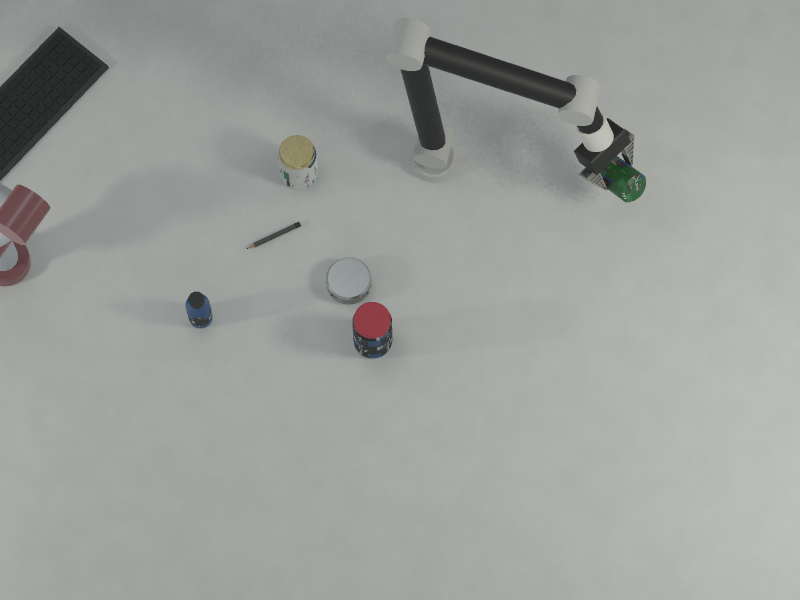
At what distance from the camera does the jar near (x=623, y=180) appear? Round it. Around 4.4m.
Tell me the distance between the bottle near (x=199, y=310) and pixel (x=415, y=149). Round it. I get 0.5m.
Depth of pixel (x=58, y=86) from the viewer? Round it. Roughly 4.6m.
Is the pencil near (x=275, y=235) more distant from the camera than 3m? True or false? True
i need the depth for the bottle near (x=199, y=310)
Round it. Close to 4.4m.
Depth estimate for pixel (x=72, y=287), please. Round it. It's roughly 4.5m from the lens.
